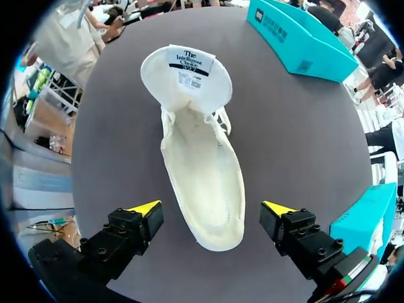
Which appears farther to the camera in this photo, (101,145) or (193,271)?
(101,145)

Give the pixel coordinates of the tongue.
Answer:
(186, 74)

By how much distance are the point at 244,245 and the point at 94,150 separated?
0.380 meters

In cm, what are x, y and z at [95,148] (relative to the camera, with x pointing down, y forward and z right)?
(-0.9, 25.7, -25.5)

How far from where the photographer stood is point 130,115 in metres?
0.267

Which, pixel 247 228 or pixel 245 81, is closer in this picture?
pixel 247 228

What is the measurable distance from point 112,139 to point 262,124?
318mm

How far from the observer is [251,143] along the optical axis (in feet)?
0.784

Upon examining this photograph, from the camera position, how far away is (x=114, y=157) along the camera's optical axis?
0.815ft

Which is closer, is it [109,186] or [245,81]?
[109,186]

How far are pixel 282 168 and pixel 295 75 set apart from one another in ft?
0.890

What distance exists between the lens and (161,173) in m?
0.236

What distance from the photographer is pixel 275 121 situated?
246 mm

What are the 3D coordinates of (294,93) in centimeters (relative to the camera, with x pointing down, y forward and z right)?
(-14.6, 26.0, 22.4)

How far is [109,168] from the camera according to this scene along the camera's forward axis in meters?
0.244

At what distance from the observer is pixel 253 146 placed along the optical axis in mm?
238

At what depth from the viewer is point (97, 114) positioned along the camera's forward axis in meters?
0.279

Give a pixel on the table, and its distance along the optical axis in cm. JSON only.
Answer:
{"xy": [294, 137], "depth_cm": 23.7}

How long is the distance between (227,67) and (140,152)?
0.273 meters
